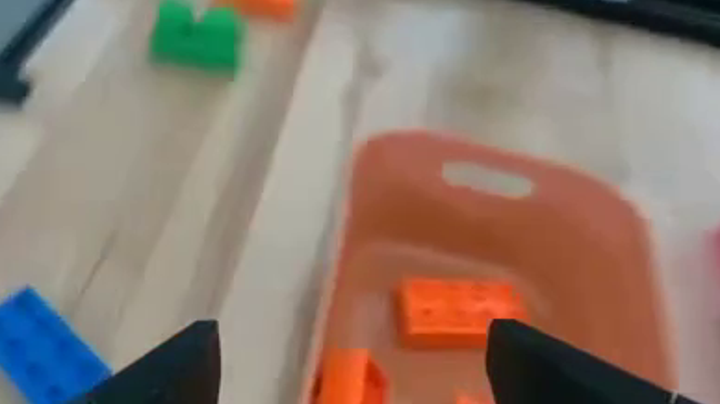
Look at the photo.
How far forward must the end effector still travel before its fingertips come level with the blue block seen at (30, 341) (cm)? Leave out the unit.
13.8
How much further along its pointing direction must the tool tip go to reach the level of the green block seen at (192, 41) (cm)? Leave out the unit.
33.3
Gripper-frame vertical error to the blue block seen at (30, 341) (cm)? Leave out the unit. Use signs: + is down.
8.1
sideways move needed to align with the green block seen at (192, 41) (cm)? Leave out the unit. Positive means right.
-8.2
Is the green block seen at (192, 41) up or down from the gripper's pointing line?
up
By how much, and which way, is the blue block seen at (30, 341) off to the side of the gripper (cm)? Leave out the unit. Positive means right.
-12.9
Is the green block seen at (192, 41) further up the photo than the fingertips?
yes
